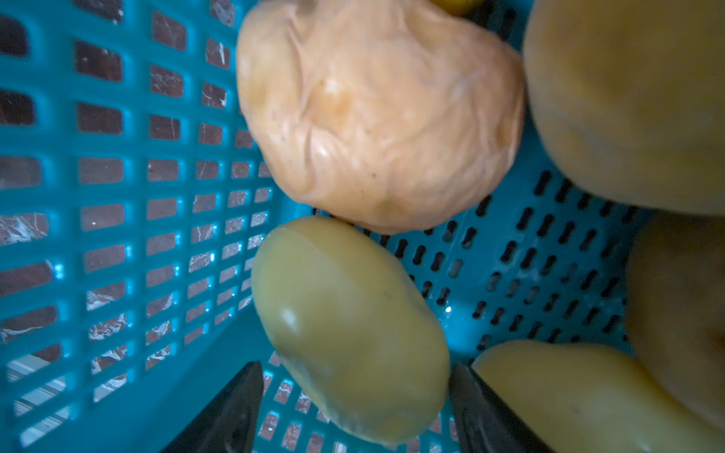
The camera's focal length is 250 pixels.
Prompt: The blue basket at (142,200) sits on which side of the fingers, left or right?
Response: left

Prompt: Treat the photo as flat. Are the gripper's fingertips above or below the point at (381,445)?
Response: above

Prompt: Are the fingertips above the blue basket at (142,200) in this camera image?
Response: no

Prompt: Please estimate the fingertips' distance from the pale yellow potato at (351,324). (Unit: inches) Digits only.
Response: 1.1

